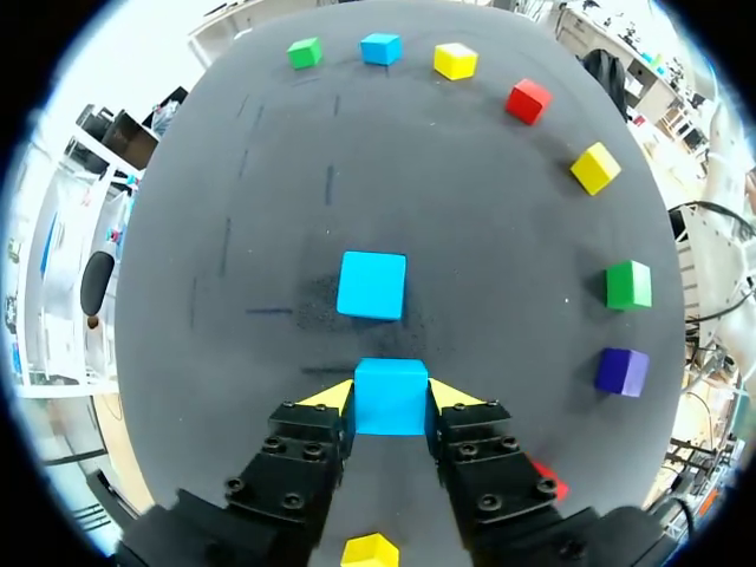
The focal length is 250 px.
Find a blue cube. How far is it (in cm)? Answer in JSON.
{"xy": [371, 282], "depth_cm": 11.5}
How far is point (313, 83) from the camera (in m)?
0.182
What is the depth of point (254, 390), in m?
0.138
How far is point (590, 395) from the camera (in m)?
0.124
